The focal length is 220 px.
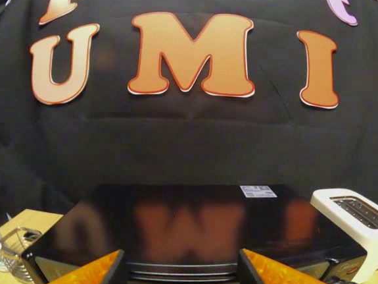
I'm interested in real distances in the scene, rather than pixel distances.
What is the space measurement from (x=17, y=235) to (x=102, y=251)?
0.405m

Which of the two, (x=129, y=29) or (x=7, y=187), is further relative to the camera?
(x=7, y=187)

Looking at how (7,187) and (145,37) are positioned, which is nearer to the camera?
(145,37)

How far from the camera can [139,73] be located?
0.557 m

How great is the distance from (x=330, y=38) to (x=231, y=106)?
483mm

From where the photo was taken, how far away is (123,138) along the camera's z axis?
59.0 cm

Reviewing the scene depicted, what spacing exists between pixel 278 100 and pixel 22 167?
92.0cm

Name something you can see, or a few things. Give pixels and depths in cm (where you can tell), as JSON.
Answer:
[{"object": "toaster oven", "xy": [183, 232], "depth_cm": 18.0}, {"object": "white pop-up toaster", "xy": [360, 222]}, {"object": "metal wire basket", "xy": [18, 255]}, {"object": "black cloth wall", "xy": [185, 139], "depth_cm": 58.5}]

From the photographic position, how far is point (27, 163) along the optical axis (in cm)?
64.0

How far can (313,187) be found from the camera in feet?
1.946

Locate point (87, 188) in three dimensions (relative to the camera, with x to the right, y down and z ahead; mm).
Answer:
(-330, 166, 626)

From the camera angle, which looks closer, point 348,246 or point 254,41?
point 348,246

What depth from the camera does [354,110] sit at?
0.558 metres

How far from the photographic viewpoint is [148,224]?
0.630 ft

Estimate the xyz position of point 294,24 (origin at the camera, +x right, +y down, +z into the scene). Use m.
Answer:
(0.337, -0.442, 0.527)

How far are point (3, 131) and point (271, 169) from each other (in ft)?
3.202

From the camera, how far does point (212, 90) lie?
0.561m

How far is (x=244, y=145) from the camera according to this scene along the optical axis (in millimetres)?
583
